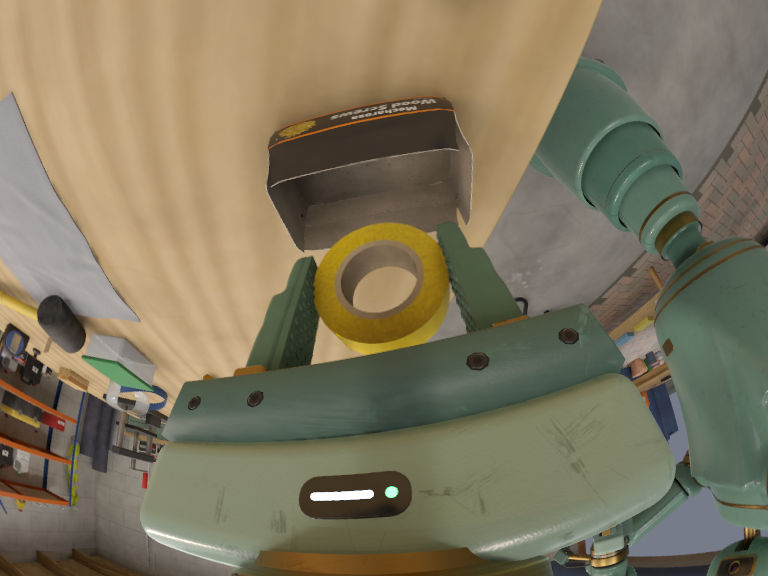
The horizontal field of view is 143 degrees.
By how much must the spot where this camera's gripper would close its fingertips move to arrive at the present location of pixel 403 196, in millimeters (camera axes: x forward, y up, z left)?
(60, 49, -17)

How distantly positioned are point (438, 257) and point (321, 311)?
0.06m

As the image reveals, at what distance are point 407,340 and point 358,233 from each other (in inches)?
2.34

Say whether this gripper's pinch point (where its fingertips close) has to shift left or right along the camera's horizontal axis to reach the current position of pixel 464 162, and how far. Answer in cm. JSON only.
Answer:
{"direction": "right", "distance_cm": 4.7}

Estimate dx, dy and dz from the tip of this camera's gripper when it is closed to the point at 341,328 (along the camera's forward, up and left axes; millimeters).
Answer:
(-25, -33, 15)

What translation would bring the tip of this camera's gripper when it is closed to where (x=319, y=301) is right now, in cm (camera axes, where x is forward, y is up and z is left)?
(-1.6, -2.2, 2.6)

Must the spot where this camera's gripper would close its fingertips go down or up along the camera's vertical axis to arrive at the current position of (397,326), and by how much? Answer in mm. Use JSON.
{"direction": "down", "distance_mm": 31}

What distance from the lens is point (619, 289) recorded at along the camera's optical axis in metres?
2.12

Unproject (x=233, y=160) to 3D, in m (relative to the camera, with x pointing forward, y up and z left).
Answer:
(0.181, 0.087, 0.103)

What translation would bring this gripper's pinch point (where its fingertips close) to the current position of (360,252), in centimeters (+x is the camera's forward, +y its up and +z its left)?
(-0.7, 0.1, 0.8)

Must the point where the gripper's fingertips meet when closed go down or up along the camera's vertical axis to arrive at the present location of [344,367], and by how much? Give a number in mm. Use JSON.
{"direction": "down", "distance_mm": 33}

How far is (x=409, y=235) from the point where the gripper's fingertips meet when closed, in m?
0.02

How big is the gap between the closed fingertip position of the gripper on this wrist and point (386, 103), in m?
0.09

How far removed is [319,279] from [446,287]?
0.06m

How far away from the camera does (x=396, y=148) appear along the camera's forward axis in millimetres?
137

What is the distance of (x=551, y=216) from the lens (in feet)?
4.67

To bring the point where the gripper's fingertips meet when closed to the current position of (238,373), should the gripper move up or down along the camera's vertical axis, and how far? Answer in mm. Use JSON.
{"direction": "down", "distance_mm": 42}

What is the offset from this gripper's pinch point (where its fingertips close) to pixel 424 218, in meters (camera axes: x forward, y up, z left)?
(0.038, 0.028, -0.029)

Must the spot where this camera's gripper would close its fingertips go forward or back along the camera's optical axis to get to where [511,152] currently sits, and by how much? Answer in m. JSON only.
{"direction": "forward", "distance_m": 0.040}

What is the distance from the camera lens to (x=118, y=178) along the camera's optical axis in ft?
0.55
